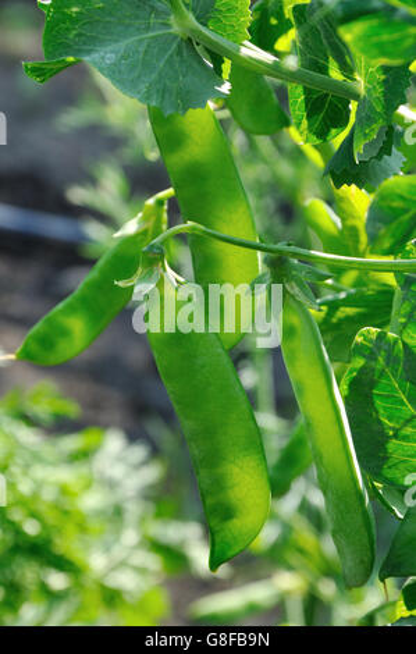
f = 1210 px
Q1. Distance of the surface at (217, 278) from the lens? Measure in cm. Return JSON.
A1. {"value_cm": 32.9}

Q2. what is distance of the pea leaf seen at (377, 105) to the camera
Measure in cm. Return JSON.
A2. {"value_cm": 29.9}

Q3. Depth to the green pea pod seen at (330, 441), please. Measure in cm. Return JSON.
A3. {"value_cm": 31.3}

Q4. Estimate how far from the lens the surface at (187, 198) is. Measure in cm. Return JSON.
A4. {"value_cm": 32.6}

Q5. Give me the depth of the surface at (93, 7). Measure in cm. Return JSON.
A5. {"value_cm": 29.7}

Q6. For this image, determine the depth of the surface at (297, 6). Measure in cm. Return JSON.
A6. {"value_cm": 30.3}

